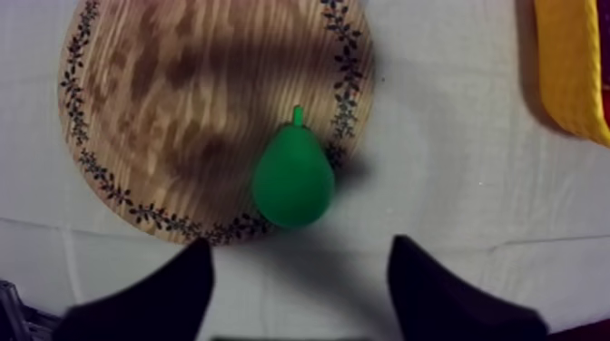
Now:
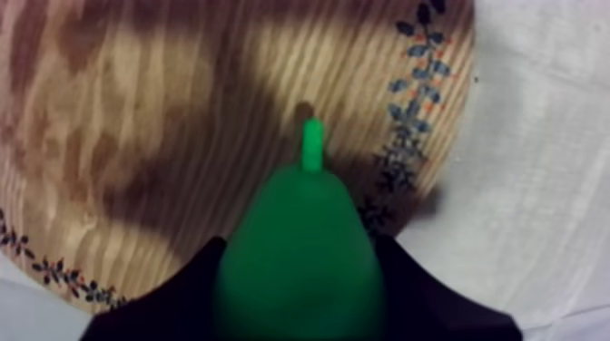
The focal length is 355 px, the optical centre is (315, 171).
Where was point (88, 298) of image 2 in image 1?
[168, 228]
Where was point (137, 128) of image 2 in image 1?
[211, 117]
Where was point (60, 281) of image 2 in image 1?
[149, 219]
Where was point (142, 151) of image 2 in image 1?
[214, 130]
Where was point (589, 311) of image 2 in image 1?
[525, 244]
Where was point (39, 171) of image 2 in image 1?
[145, 147]
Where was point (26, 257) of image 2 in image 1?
[126, 204]
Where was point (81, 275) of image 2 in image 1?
[165, 211]
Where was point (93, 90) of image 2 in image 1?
[186, 98]
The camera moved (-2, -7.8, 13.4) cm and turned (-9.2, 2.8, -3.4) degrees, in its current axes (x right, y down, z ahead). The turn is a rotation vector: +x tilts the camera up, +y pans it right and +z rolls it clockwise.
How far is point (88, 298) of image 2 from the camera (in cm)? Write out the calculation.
Same point in image 1: (168, 228)
Lens distortion: too large to triangulate
Depth ≈ 16.4 cm
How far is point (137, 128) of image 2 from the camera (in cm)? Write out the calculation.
Same point in image 1: (211, 117)
Lens distortion: too large to triangulate
Depth ≈ 13.8 cm
